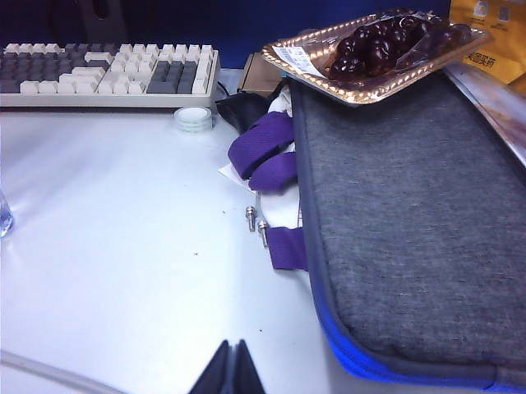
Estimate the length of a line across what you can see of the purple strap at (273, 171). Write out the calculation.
Physical size ≈ 2.8 cm
Endpoints: (265, 162), (286, 186)
Apparent size = √((286 - 265)² + (186 - 162)²) = 32 px
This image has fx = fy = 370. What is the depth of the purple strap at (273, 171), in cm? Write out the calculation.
Depth = focal length × physical size / apparent size = 370 × 2.8 / 32 = 32.4 cm
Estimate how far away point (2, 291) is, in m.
0.267
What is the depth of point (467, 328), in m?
0.174
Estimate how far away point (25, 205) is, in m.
0.346
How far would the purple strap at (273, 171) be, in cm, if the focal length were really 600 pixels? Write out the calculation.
Depth = focal length × physical size / apparent size = 600 × 2.8 / 32 = 52.5 cm
